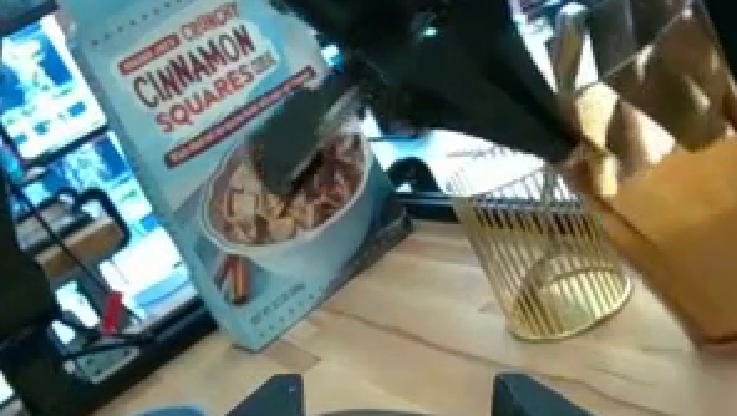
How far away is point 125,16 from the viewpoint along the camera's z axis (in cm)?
62.0

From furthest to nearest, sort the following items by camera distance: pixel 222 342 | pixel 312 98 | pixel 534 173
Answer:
pixel 222 342 > pixel 534 173 > pixel 312 98

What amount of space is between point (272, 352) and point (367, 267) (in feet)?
0.407

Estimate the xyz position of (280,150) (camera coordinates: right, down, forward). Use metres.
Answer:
(-0.036, -0.022, 0.325)

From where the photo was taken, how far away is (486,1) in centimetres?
33.4

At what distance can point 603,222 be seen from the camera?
1.218ft

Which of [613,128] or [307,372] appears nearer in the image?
[613,128]

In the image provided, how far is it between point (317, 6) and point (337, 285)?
0.407m

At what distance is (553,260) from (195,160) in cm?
30.3

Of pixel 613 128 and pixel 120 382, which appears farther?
pixel 120 382

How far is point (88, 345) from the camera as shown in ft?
2.468

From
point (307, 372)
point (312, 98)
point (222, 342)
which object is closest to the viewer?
point (312, 98)

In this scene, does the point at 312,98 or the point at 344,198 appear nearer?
the point at 312,98

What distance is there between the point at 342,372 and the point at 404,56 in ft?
0.942

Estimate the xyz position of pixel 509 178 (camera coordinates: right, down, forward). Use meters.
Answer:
(0.081, -0.017, 0.480)

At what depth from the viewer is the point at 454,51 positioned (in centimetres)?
33.1

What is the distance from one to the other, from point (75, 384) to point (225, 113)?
28.3cm

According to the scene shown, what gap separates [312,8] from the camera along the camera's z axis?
0.329 metres

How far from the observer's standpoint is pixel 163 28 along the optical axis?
0.632 m

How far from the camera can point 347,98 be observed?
33.7 centimetres

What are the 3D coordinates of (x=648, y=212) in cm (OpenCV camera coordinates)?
(11.9, 0.3, 35.1)

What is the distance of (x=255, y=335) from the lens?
0.673 m

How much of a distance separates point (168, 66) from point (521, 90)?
1.224 feet
